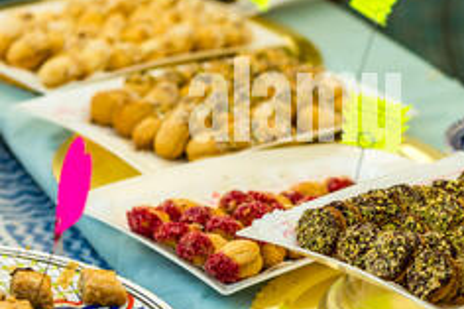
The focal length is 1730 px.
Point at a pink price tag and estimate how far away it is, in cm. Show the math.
Position in the image: (73, 187)
Edges: (58, 239), (81, 138)
Apparent span = sqrt((81 - 58)^2 + (239 - 138)^2) = 104 px
Real span ≈ 7.1 cm
Distance from the camera = focal length * real span / apparent span = 1730 * 7.1 / 104 = 118.1 cm
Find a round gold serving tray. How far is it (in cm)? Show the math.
Position in the image: (122, 170)
Edges: (52, 166), (437, 150)
Apparent span = sqrt((437 - 52)^2 + (166 - 150)^2) = 385 px
Real span ≈ 34.0 cm
Distance from the camera = focal length * real span / apparent span = 1730 * 34.0 / 385 = 152.8 cm
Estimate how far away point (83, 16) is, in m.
1.79
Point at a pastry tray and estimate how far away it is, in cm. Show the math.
Position in the image: (229, 180)
Edges: (91, 215), (402, 160)
Apparent span = sqrt((402 - 91)^2 + (215 - 160)^2) = 316 px
Real span ≈ 26.9 cm
Distance from the camera = focal length * real span / apparent span = 1730 * 26.9 / 316 = 147.3 cm
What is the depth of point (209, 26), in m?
1.78
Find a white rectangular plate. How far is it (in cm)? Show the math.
Position in the image: (79, 123)
Edges: (20, 107), (331, 138)
Apparent span = sqrt((331 - 20)^2 + (138 - 107)^2) = 313 px
Real span ≈ 28.5 cm
Distance from the camera = focal length * real span / apparent span = 1730 * 28.5 / 313 = 157.5 cm
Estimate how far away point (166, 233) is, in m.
1.33
